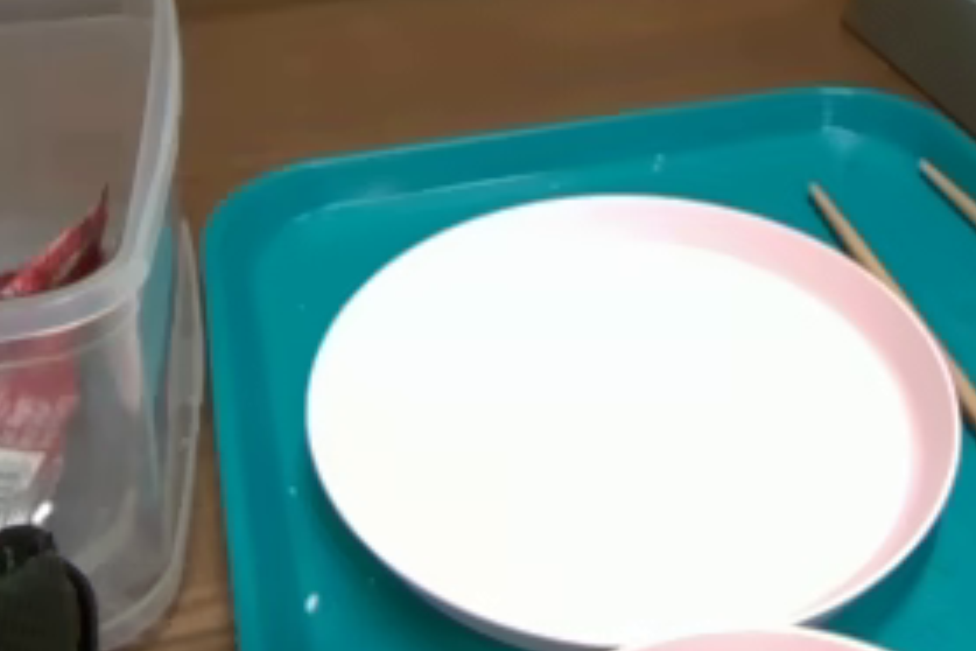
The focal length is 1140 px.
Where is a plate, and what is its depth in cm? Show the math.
Pixel: (638, 425)
Endpoints: (317, 468), (945, 367)
Apparent size = √((945 − 317)² + (468 − 367)²) = 636 px
Real size ≈ 18.4 cm
Depth = focal length × real size / apparent size = 1140 × 18.4 / 636 = 33.0 cm
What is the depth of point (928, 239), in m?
0.435
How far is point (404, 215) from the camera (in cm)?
43.5
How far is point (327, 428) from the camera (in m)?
0.318
